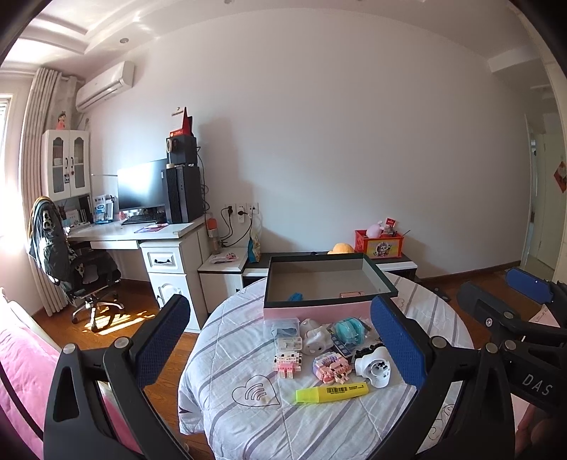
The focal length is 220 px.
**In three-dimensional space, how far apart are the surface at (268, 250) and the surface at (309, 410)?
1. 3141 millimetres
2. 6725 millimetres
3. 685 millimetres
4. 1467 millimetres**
4.

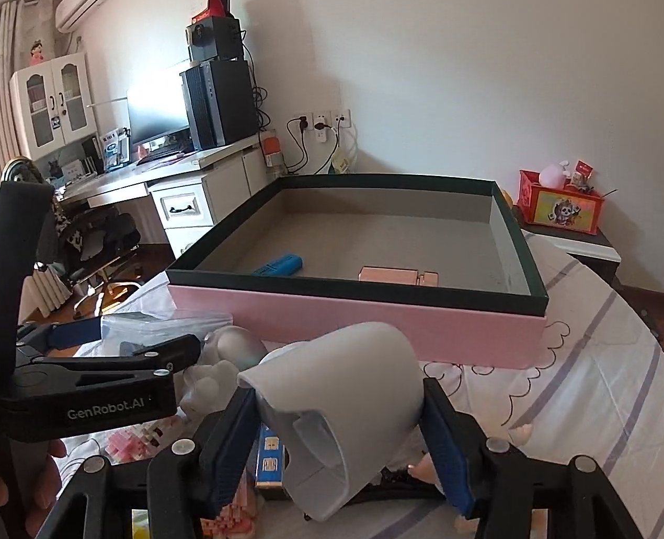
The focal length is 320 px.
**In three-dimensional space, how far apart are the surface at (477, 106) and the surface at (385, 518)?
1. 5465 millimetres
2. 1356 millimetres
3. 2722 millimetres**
2.

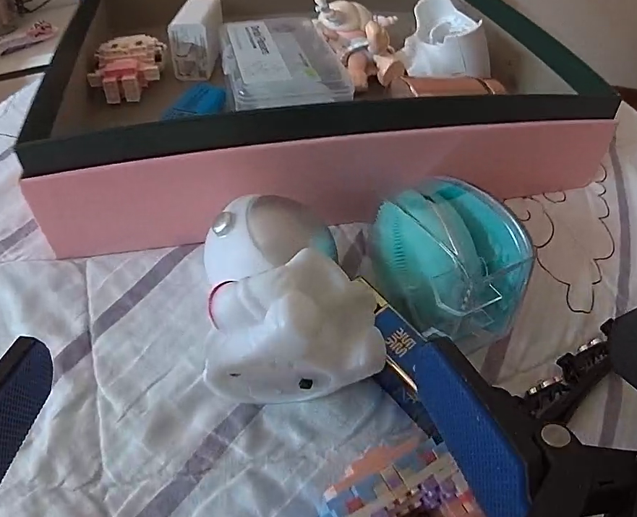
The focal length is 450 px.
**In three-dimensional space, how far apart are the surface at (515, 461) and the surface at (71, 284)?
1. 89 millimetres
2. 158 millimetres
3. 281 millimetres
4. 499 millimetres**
2.

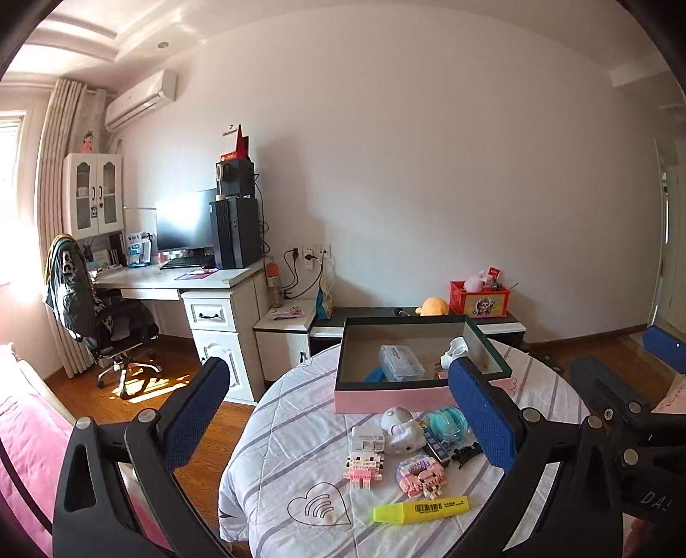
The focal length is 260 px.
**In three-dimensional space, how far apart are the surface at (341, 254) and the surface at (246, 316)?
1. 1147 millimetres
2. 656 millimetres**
2.

